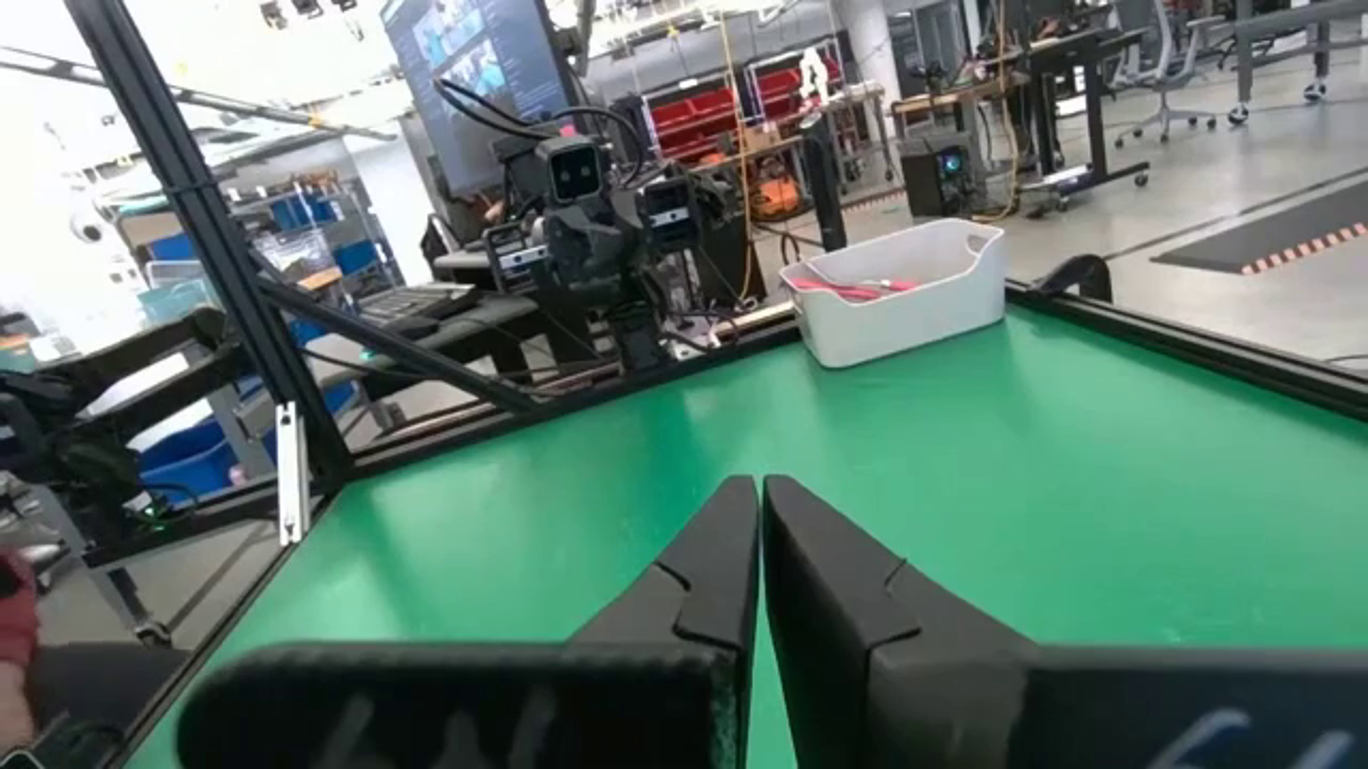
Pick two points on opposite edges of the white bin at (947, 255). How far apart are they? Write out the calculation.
Actual size ≈ 19.2 cm
Edges: (800, 320), (1005, 260)
Size in pixels = √((1005 - 800)² + (320 - 260)²) = 214 px
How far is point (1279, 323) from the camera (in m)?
2.250
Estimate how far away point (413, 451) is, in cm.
77.0
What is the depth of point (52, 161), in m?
3.059
